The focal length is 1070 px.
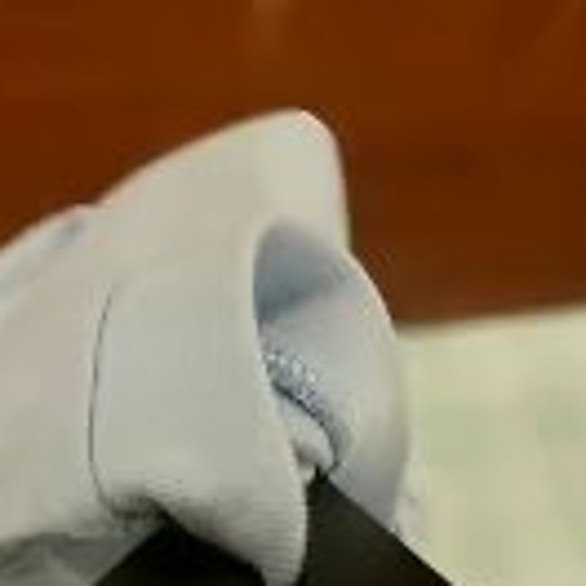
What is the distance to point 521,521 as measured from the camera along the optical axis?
0.684 meters

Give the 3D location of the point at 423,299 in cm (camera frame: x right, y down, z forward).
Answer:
(9.2, 0.5, 74.8)

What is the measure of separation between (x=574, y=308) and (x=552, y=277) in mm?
28

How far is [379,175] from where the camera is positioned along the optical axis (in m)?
0.756

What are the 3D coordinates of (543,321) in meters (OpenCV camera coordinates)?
(0.178, 0.021, 0.757)

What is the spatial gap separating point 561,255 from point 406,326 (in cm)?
13.3

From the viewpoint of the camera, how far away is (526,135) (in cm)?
77.3

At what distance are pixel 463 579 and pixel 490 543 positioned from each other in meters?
0.030

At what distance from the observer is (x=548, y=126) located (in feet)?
2.542

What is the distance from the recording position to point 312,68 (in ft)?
2.492

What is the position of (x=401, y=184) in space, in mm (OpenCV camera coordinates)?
(77, -77, 758)

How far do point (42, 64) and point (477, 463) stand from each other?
15.74 inches

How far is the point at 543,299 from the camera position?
771mm

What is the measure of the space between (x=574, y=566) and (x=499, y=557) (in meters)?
0.051

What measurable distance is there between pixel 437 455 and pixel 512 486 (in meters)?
0.054

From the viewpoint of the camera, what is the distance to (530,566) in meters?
0.671

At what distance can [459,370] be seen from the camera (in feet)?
2.381

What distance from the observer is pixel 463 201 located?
2.509 feet
